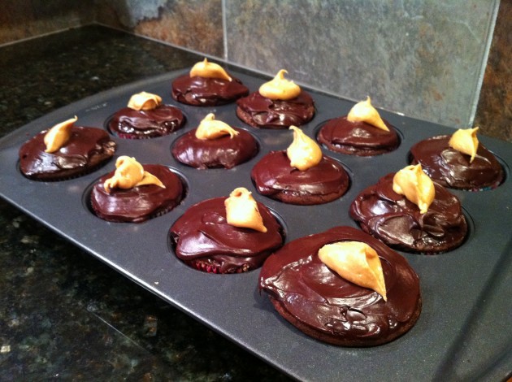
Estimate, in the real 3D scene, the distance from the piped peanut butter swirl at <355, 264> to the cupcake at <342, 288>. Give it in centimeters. 1.5 centimeters.
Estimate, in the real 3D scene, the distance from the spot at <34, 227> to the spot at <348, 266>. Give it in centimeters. 21.4 centimeters.
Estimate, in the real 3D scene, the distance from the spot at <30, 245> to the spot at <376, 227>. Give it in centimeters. 20.8 centimeters.
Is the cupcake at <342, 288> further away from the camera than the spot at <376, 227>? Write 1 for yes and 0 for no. 0
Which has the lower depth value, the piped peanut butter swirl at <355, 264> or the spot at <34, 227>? The piped peanut butter swirl at <355, 264>.
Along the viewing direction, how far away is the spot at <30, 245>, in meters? 0.464 meters.
